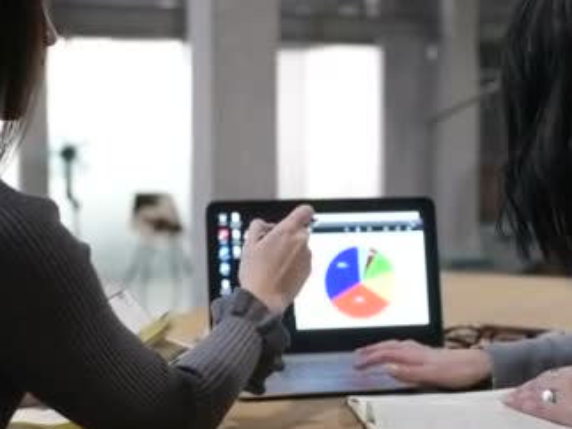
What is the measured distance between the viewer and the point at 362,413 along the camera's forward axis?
140cm

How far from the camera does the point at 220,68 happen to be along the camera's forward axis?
10.3 ft

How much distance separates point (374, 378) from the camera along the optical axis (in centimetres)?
160

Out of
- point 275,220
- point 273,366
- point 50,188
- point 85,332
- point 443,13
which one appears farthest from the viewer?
point 443,13

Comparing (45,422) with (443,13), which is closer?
(45,422)

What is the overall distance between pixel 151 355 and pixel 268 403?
0.46 m

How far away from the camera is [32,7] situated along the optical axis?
1023 millimetres

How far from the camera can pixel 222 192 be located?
125 inches

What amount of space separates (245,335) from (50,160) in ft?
10.0

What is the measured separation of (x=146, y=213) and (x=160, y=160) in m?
0.22

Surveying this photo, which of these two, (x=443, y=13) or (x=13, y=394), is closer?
(x=13, y=394)

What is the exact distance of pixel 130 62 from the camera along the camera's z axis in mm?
4382

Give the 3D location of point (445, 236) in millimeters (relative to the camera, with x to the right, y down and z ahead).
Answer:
(771, 108, 5671)

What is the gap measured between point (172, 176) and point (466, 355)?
3.14 meters

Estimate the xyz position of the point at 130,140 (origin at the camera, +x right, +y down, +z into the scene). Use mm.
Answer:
(-600, -283, 4481)

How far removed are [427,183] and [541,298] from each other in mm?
3335

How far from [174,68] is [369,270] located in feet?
9.52

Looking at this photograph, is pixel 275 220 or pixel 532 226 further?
pixel 275 220

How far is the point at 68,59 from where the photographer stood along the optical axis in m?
4.20

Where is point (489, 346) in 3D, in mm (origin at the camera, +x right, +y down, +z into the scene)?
(281, 182, 1613)

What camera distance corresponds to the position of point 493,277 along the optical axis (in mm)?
2743

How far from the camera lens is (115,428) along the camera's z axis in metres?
1.05

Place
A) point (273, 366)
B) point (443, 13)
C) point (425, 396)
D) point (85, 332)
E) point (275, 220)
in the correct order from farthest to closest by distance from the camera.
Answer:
point (443, 13) → point (275, 220) → point (425, 396) → point (273, 366) → point (85, 332)
